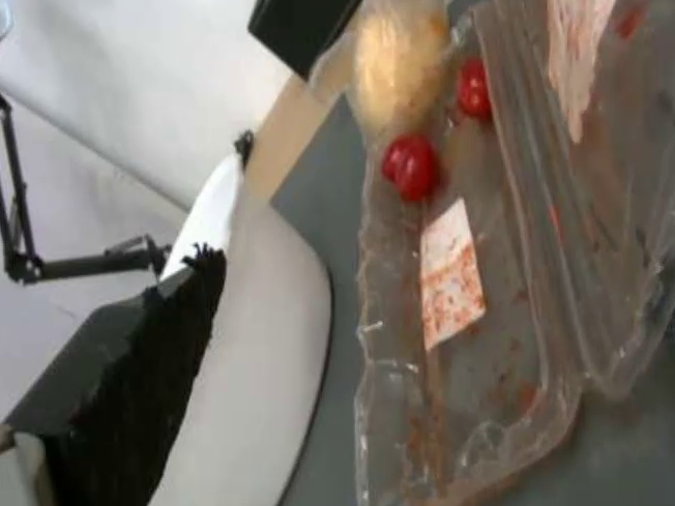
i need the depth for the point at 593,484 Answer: about 15.5 centimeters
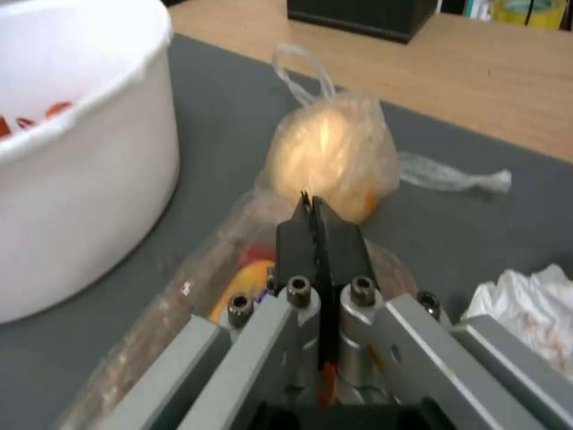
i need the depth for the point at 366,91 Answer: about 32.8 centimeters
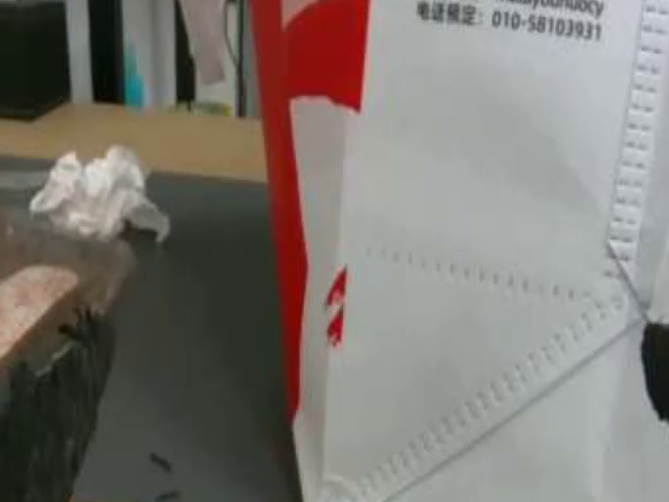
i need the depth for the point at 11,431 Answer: about 9.5 centimeters
